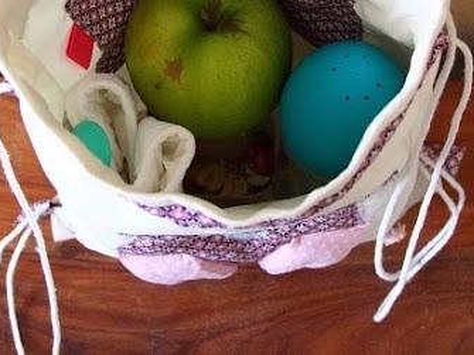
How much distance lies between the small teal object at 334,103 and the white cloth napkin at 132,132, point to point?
roughly 3.7 inches
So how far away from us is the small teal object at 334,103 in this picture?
roughly 24.7 inches
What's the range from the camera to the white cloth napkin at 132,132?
roughly 25.3 inches
